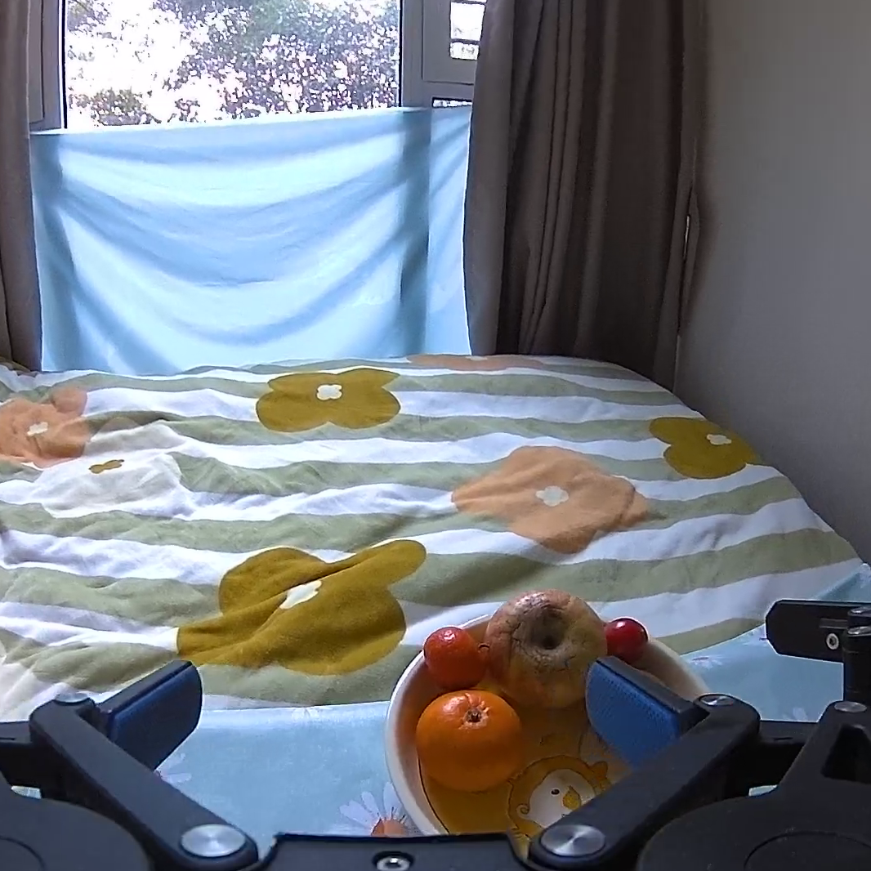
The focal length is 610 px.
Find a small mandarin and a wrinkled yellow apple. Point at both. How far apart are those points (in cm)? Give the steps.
Small mandarin: pixel (454, 658), depth: about 32.8 cm
Wrinkled yellow apple: pixel (538, 652), depth: about 32.4 cm
Gap in the image plane: about 4.6 cm
Depth gap = 32.8 - 32.4 = 0.4 cm
Straight-line distance = sqrt(gap in the image plane^2 + depth gap^2) = sqrt(4.6^2 + 0.4^2) = 4.6 cm
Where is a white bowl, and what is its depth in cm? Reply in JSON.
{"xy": [404, 717], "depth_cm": 31.9}
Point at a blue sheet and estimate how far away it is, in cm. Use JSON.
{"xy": [248, 239], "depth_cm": 134.3}
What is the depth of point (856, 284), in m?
0.78
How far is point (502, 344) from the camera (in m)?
1.50
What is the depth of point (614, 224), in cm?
127.3
